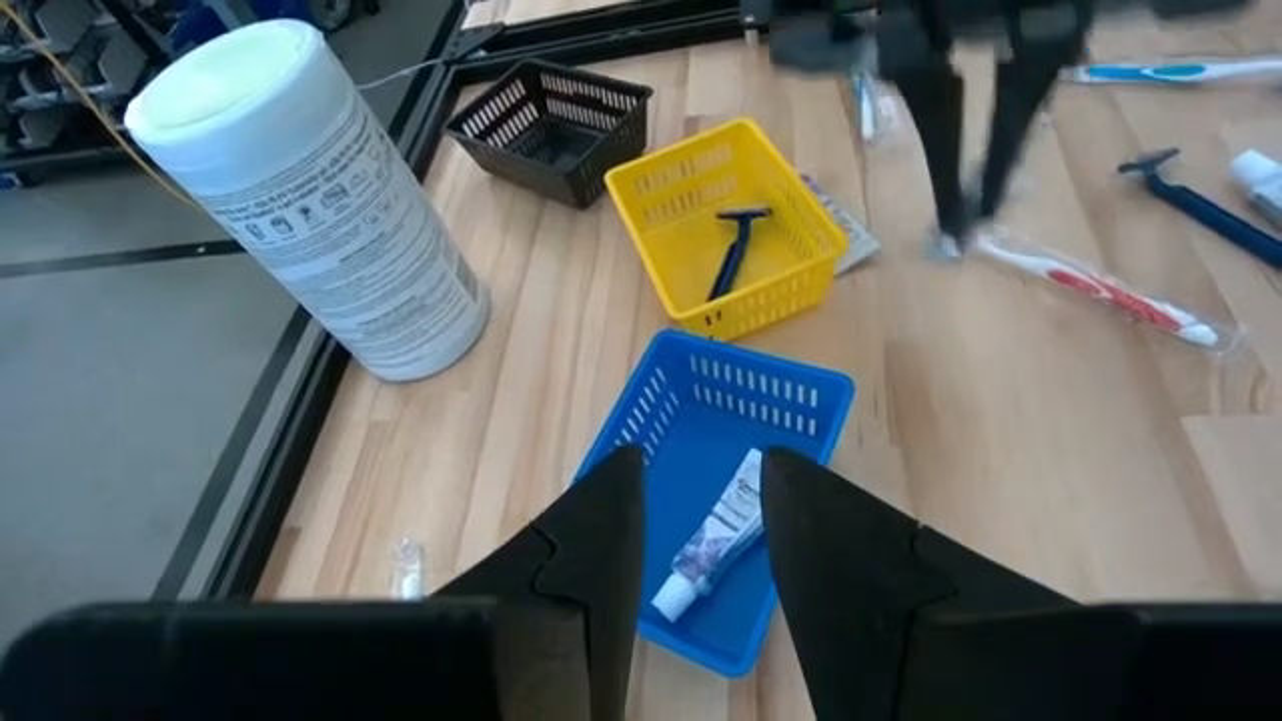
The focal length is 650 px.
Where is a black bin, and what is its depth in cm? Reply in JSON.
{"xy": [549, 129], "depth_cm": 60.7}
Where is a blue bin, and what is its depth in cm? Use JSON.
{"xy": [718, 399], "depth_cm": 38.6}
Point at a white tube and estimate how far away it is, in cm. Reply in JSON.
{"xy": [251, 119], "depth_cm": 30.8}
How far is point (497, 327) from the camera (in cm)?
47.9
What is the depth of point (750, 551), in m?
0.34
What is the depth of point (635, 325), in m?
0.45
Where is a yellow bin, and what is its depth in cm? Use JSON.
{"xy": [724, 171], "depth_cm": 47.7}
